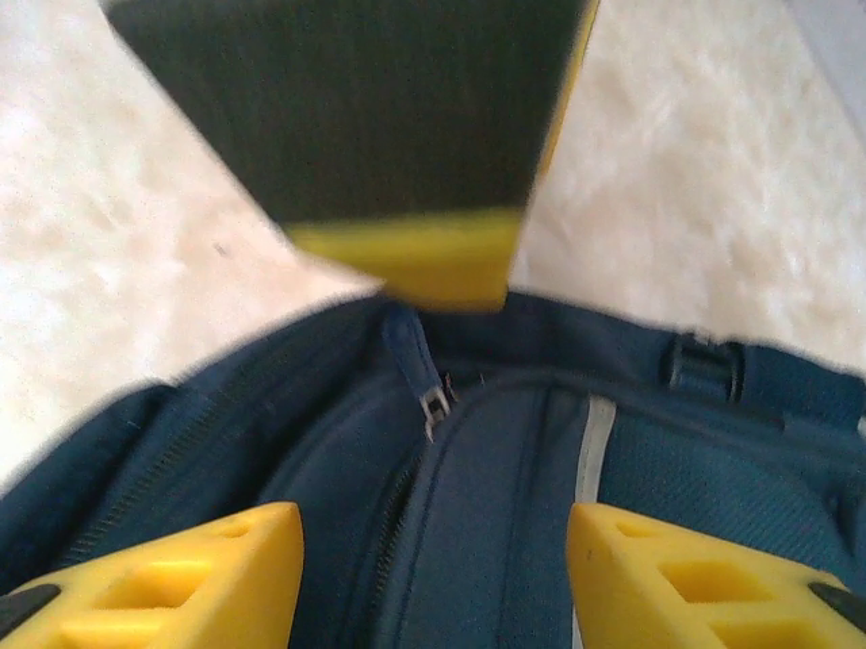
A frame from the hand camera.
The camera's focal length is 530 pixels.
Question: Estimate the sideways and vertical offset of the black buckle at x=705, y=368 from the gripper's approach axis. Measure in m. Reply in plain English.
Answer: The in-plane displacement from the gripper axis to the black buckle at x=705, y=368 amounts to 0.118 m to the right and 0.042 m down.

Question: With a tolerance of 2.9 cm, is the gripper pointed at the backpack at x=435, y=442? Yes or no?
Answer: yes

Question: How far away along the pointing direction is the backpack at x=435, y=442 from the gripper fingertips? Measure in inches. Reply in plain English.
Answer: The forward distance from the fingertips along the tool axis to the backpack at x=435, y=442 is 1.7 in.

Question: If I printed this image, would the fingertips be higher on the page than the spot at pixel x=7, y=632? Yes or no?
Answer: Yes.

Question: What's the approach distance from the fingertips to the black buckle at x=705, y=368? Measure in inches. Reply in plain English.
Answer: Ignoring sideways offset, the black buckle at x=705, y=368 is ahead of the fingertips along the gripper's pointing direction by 5.1 in.

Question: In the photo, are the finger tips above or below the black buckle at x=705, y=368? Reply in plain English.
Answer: The finger tips appear below the black buckle at x=705, y=368 in the photo.

